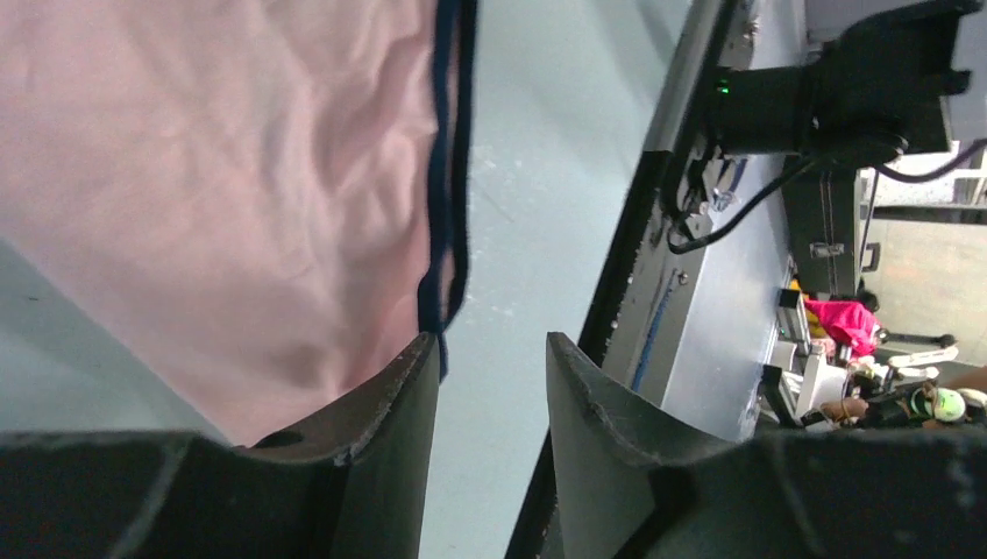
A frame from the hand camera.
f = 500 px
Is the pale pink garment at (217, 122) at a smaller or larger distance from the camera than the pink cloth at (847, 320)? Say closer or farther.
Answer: closer
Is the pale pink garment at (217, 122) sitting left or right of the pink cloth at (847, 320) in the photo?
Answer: left
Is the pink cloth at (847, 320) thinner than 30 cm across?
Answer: Yes.
